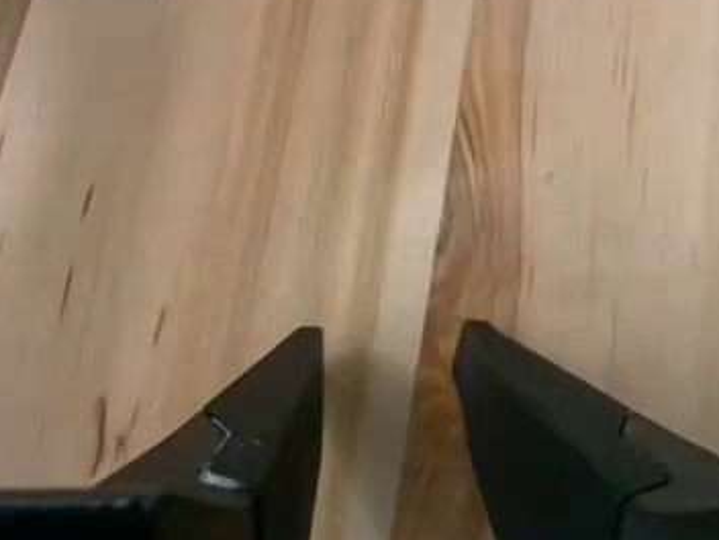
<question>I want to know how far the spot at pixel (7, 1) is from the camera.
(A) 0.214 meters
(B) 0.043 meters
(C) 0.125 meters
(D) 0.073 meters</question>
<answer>(C) 0.125 meters</answer>
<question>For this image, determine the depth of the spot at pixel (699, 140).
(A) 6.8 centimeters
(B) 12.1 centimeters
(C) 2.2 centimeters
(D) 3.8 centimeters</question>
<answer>(B) 12.1 centimeters</answer>
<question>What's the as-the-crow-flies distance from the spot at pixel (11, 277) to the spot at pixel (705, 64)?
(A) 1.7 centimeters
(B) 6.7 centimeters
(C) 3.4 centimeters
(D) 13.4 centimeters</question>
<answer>(D) 13.4 centimeters</answer>
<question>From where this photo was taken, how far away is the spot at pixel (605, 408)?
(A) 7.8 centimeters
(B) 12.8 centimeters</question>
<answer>(A) 7.8 centimeters</answer>
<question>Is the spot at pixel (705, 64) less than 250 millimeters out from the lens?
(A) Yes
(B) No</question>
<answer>(A) Yes</answer>
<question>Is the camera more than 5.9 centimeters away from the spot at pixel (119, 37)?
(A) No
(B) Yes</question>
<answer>(B) Yes</answer>
